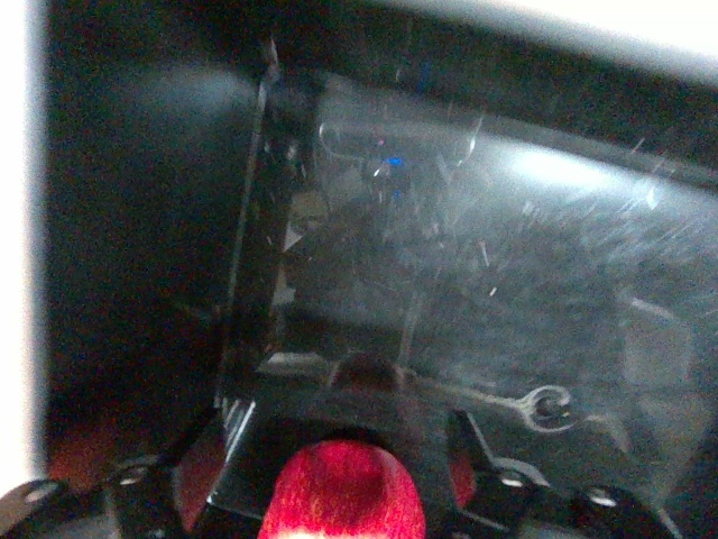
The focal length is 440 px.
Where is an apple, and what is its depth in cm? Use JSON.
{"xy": [348, 495], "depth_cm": 16.9}
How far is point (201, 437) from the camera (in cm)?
13.2
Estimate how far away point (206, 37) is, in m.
0.124
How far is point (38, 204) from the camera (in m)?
0.088
